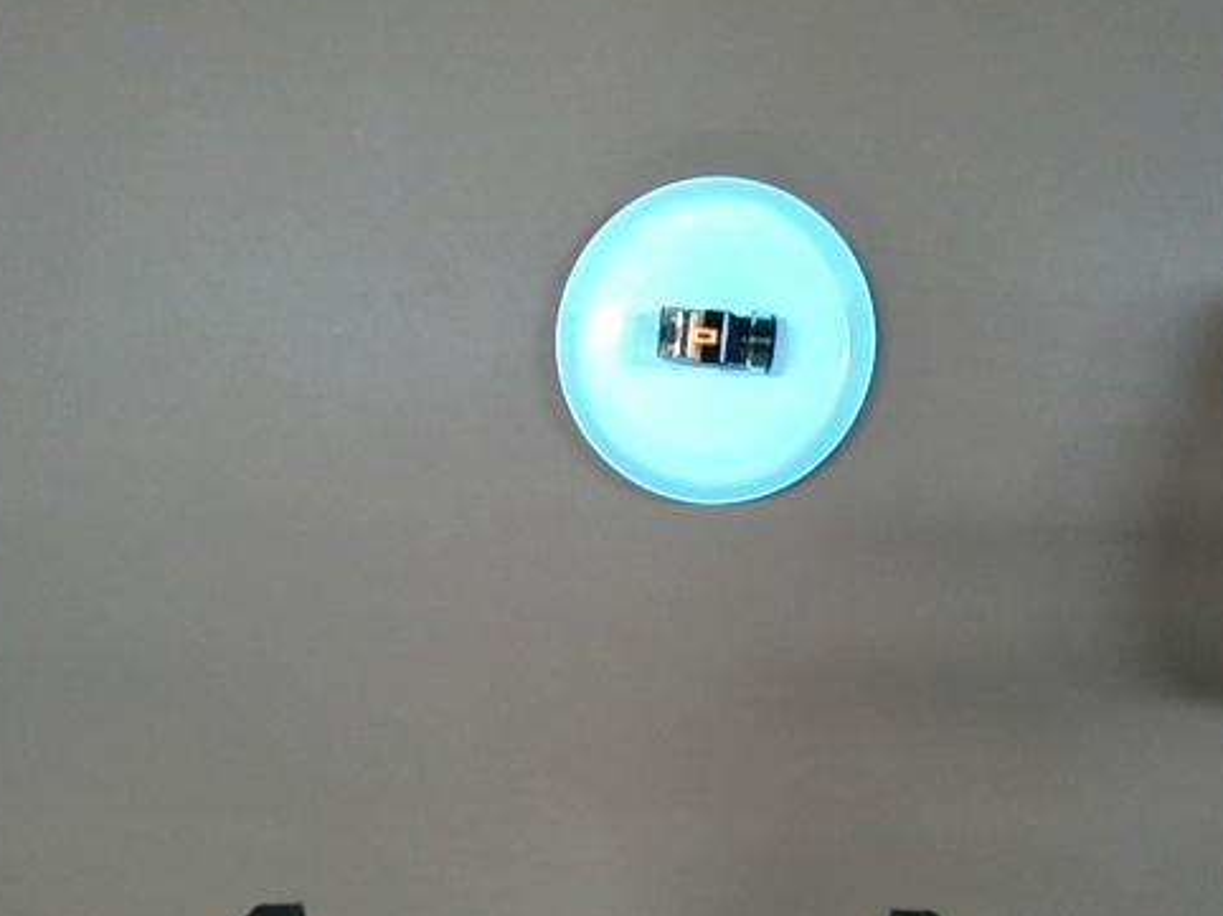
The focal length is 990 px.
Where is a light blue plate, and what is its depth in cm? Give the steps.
Pixel: (699, 435)
Edges: (715, 178), (715, 503)
Size in pixels = 503 − 178 = 325 px
Actual size ≈ 18.6 cm
Distance from the camera = focal length × actual size / size in pixels = 990 × 18.6 / 325 = 56.7 cm
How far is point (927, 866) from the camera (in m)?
0.65
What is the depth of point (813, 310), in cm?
57.4
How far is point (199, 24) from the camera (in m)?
0.57
